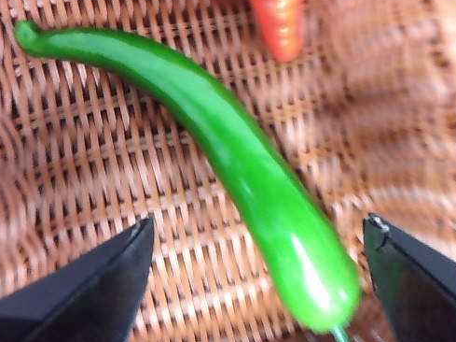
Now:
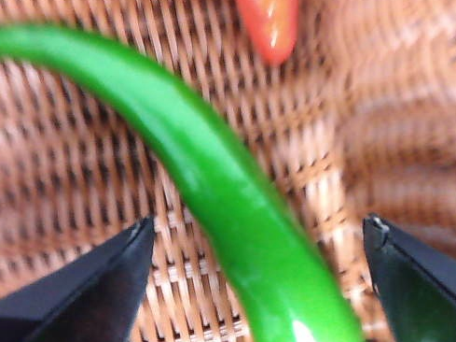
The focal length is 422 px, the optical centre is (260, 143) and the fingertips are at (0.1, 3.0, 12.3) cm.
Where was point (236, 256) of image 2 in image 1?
[261, 217]
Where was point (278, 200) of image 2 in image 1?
[293, 173]
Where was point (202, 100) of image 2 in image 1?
[229, 91]
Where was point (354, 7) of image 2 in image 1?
[352, 13]
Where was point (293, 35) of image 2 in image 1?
[300, 38]
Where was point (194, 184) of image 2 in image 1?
[226, 160]
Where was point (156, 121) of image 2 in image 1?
[194, 108]
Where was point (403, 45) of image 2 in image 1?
[391, 46]
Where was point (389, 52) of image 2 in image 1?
[379, 53]
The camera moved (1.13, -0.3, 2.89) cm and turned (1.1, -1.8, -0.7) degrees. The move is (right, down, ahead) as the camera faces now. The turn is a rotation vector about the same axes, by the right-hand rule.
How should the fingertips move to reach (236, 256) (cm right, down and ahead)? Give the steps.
In image 1: (261, 217)
Lens distortion: small
Without the rotation = (261, 217) rotated by (-1.1, 1.8, 0.7) degrees = (273, 226)
Shift in x = 273 - 236 = 37 px
Pixels from centre = 273 - 260 = 13 px
Depth = (focal length * move right - pixels from centre * move ahead) / shift = (422 * 1.13 - 13 * 2.89) / 37 = (476.86 - 37.57) / 37 = 439.29 / 37 = 11.9 cm
Right of the camera = (x - centre x) * depth / focal length = (236 - 260) * 11.9 / 422 = -0.7 cm
Down from the camera = (y - centre y) * depth / focal length = (256 - 143) * 11.9 / 422 = 3.2 cm
Offset = (right, down, depth) - fingertips = (-0.7, 3.2, 11.9) - (0.1, 3.0, 12.3) = (-0.8, 0.2, -0.4) cm
Between the fingers? yes
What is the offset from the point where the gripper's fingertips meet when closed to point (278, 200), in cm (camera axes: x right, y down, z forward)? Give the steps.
In image 1: (293, 173)
Lens distortion: small
Without the rotation = (293, 173) rotated by (-1.1, 1.8, 0.7) degrees = (306, 182)
Shift in x = 306 - 278 = 28 px
Pixels from centre = 306 - 260 = 46 px
Depth = (focal length * move right - pixels from centre * move ahead) / shift = (422 * 1.13 - 46 * 2.89) / 28 = (476.86 - 132.94) / 28 = 343.92 / 28 = 12.3 cm
Right of the camera = (x - centre x) * depth / focal length = (278 - 260) * 12.3 / 422 = 0.5 cm
Down from the camera = (y - centre y) * depth / focal length = (200 - 143) * 12.3 / 422 = 1.7 cm
Offset = (right, down, depth) - fingertips = (0.5, 1.7, 12.3) - (0.1, 3.0, 12.3) = (0.4, -1.3, 0.0) cm
Between the fingers? maybe
